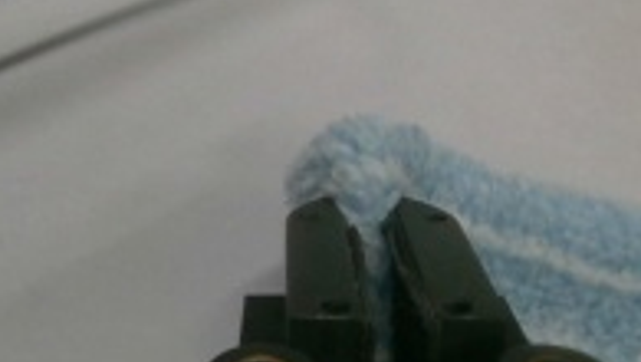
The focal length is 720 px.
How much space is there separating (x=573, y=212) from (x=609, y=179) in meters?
0.06

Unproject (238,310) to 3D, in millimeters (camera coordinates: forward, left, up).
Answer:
(132, 15, -24)

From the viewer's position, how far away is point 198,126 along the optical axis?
0.500ft

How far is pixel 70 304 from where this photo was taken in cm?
12.7

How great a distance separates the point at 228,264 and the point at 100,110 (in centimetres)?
4.4

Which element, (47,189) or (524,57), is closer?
(47,189)

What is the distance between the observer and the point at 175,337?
128mm

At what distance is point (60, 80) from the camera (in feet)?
0.50

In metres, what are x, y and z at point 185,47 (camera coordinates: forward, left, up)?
(0.163, 0.031, 0.030)

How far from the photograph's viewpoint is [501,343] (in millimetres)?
70

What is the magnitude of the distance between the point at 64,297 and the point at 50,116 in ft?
0.13

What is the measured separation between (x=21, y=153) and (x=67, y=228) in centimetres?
2.0

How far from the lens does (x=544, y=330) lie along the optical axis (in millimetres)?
103

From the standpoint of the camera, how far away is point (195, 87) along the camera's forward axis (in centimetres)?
15.8

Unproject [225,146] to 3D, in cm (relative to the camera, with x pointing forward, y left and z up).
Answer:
(15.1, 2.0, 0.7)

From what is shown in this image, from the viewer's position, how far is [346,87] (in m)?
0.17

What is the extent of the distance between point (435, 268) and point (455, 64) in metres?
0.10

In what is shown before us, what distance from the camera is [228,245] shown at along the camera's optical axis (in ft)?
0.46

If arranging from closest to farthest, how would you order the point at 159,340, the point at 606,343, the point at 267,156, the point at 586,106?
the point at 606,343 < the point at 159,340 < the point at 267,156 < the point at 586,106

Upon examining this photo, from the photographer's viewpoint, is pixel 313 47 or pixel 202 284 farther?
pixel 313 47

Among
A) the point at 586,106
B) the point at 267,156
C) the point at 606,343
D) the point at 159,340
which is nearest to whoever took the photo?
the point at 606,343

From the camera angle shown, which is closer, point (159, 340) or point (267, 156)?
point (159, 340)

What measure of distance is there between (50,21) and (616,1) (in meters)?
0.14
